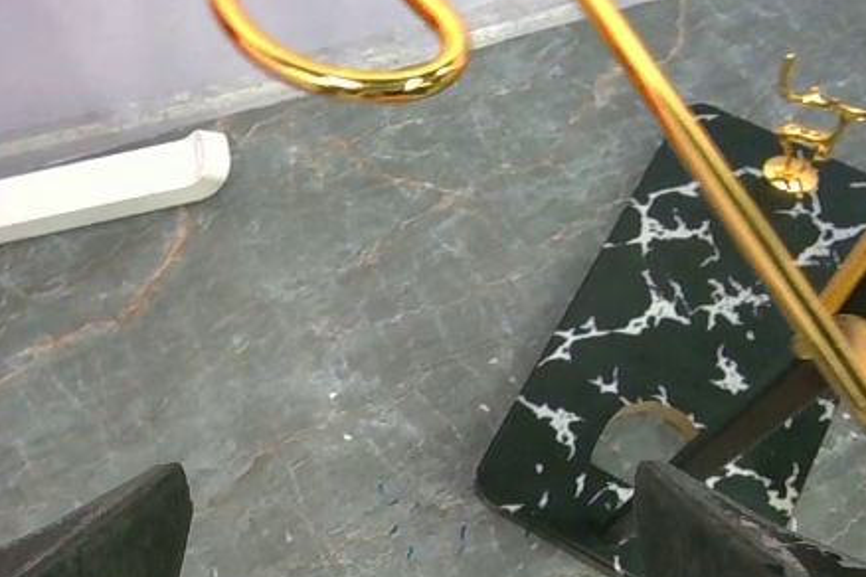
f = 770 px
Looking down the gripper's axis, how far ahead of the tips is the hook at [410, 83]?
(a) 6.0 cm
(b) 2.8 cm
(b)
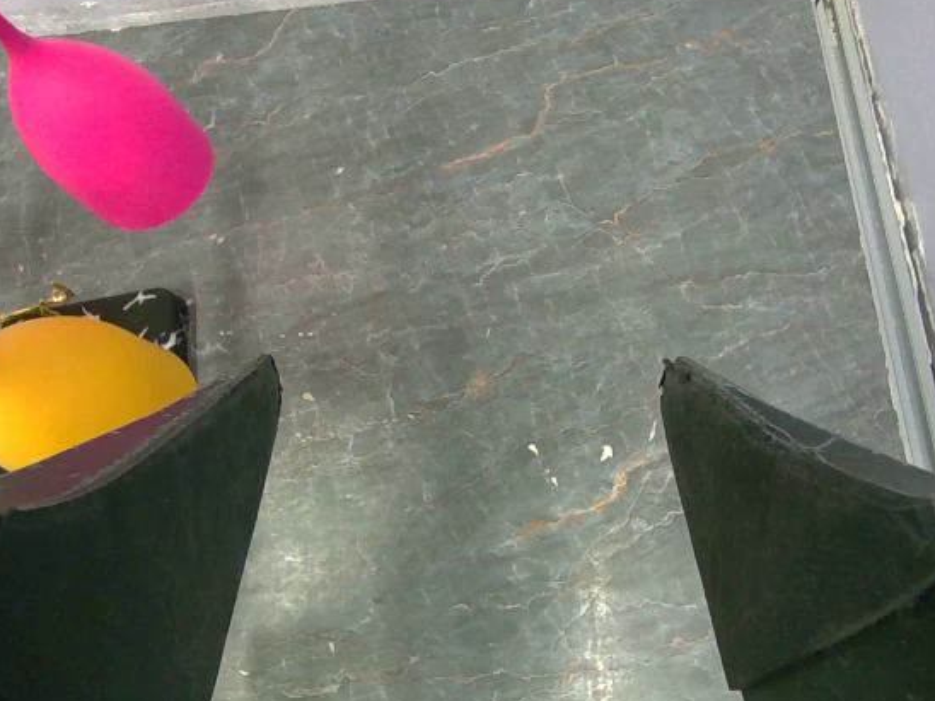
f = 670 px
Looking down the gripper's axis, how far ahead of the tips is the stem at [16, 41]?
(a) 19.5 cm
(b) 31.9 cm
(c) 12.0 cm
(a)
